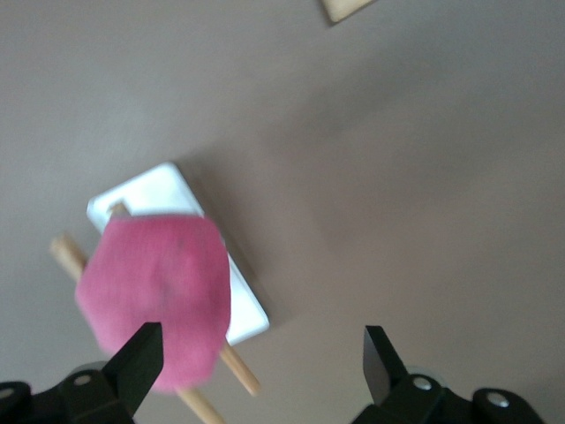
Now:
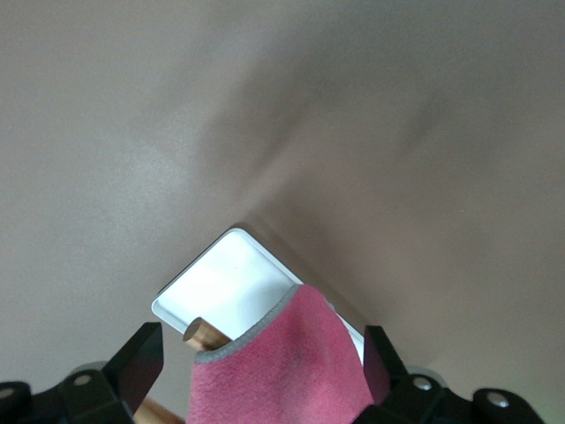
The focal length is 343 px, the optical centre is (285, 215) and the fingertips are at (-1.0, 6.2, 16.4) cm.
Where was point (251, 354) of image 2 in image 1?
[145, 226]
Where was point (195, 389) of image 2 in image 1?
[104, 236]
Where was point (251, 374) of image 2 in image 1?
[142, 238]
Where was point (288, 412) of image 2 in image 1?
[162, 273]
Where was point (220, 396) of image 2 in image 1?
[118, 245]
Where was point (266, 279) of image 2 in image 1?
[180, 209]
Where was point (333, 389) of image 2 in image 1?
[199, 277]
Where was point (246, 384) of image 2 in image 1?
[140, 241]
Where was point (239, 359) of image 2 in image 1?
[139, 224]
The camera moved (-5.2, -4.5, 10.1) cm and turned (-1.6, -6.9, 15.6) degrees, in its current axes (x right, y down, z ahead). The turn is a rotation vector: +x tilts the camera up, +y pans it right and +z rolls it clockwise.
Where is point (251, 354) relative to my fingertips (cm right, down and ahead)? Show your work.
In image 1: (145, 226)
Lens distortion: small
With the camera's turn undone = (145, 226) rotated by (1.6, 6.9, -15.6) degrees = (197, 247)
Shift in y = 247 - 354 = -107 px
Pixels from centre = 247 - 215 = 32 px
Depth = (focal length · move down - pixels from centre · move ahead) / shift = (343 · (-4.5) - 32 · 10.1) / (-107) = (-1543.5 - 323.2) / (-107) = -1866.7 / (-107) = 17.4 cm
Right of the camera = (x - centre x) · depth / focal length = (251 - 285) · 17.4 / 343 = -1.7 cm
Down from the camera = (y - centre y) · depth / focal length = (354 - 215) · 17.4 / 343 = 7.1 cm
From the fingertips = (right, down, depth) - fingertips = (-1.7, 7.1, 17.4) - (-1.0, 6.2, 16.4) = (-0.7, 0.9, 1.0) cm
Is that point where the fingertips would close? maybe
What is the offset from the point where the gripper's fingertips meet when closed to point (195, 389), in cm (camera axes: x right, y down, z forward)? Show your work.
In image 1: (104, 236)
Lens distortion: small
With the camera's turn undone = (104, 236) rotated by (1.6, 6.9, -15.6) degrees = (164, 266)
Shift in y = 266 - 389 = -123 px
Pixels from centre = 266 - 215 = 51 px
Depth = (focal length · move down - pixels from centre · move ahead) / shift = (343 · (-4.5) - 51 · 10.1) / (-123) = (-1543.5 - 515.1) / (-123) = -2058.6 / (-123) = 16.7 cm
Right of the camera = (x - centre x) · depth / focal length = (195 - 285) · 16.7 / 343 = -4.4 cm
Down from the camera = (y - centre y) · depth / focal length = (389 - 215) · 16.7 / 343 = 8.5 cm
From the fingertips = (right, down, depth) - fingertips = (-4.4, 8.5, 16.7) - (-1.0, 6.2, 16.4) = (-3.4, 2.3, 0.3) cm
Is that point where the fingertips would close? no
